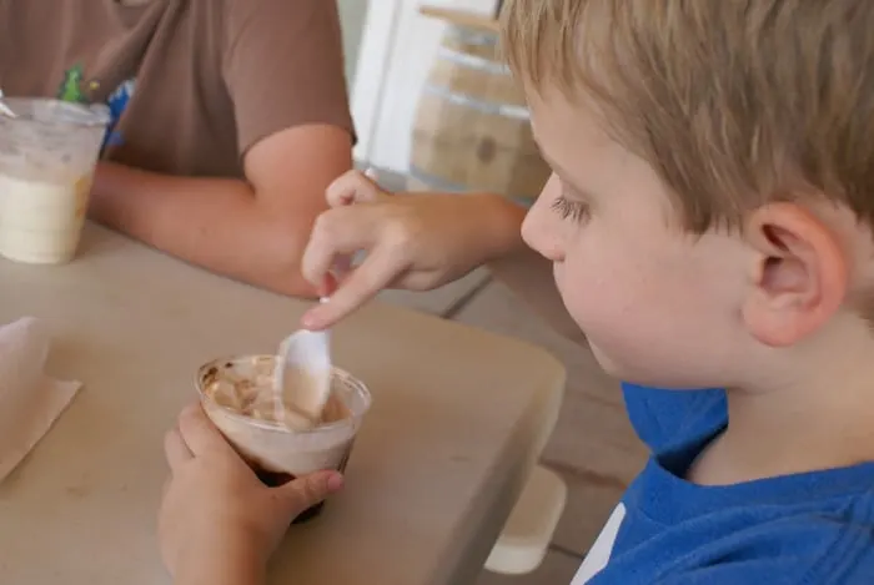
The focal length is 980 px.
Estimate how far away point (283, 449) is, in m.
0.572
